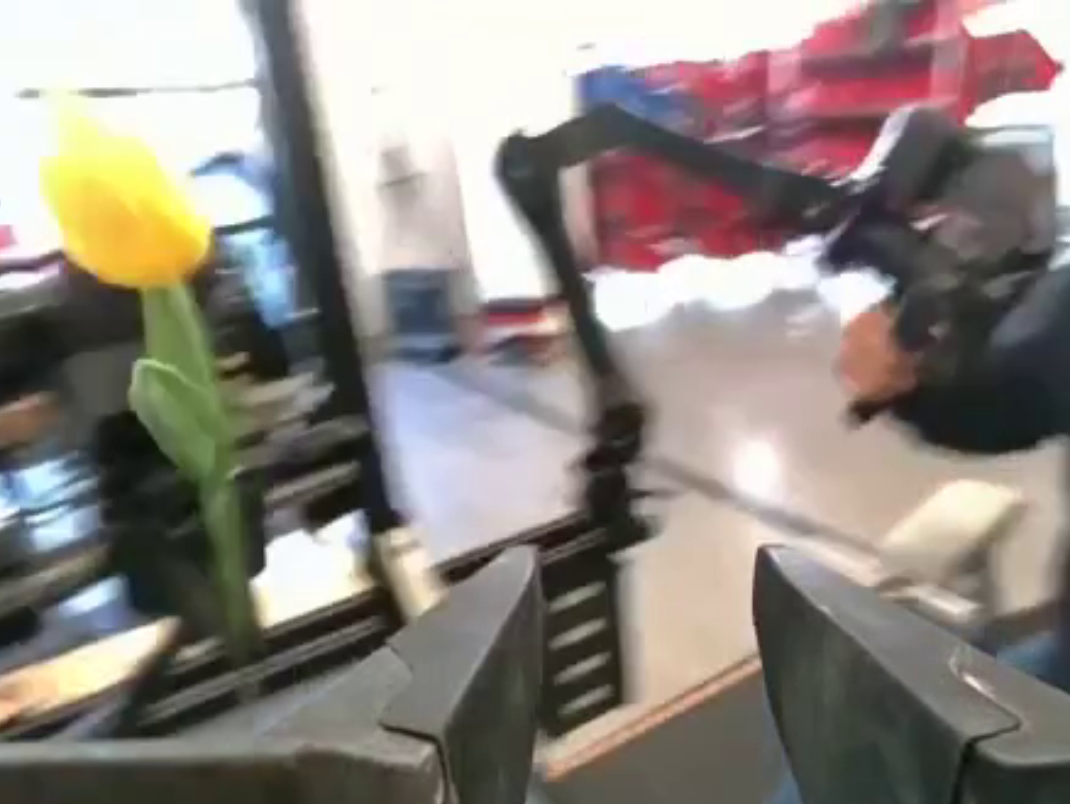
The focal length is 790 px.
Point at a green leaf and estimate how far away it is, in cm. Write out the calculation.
Position in the image: (179, 414)
Edges: (155, 437), (200, 392)
Size in pixels = √((200 - 155)² + (437 - 392)²) = 64 px
True size ≈ 2.8 cm
Distance = focal length × true size / size in pixels = 790 × 2.8 / 64 = 34.6 cm
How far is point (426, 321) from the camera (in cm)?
426.6
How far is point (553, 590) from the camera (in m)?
0.758
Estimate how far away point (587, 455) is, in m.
0.777
